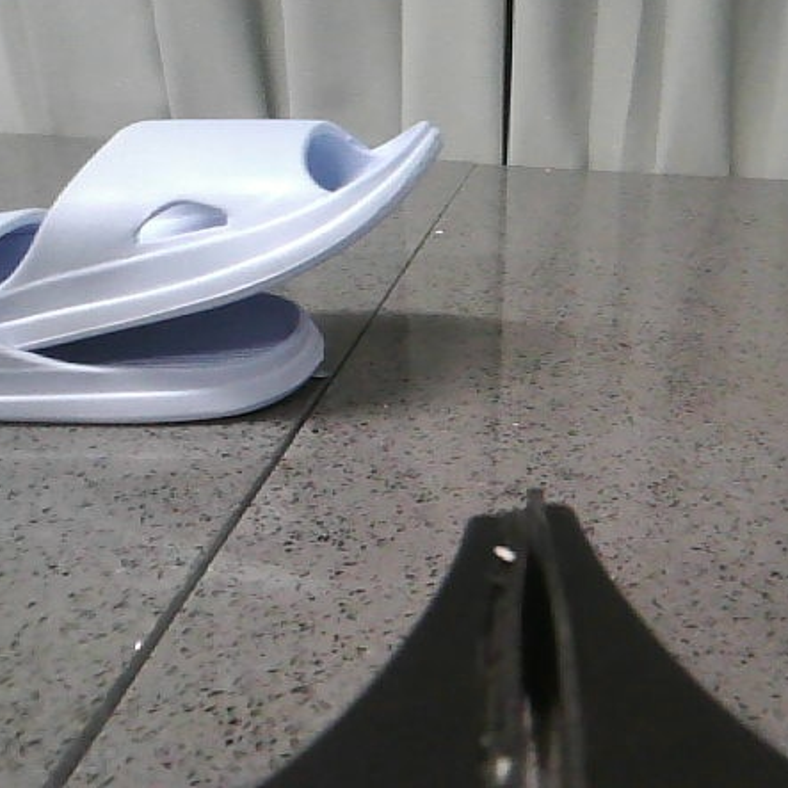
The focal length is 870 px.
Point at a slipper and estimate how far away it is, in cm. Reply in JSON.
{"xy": [114, 306], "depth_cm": 31.2}
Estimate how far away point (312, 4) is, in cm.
71.2
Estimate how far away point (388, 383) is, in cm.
37.0
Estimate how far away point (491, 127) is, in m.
0.73
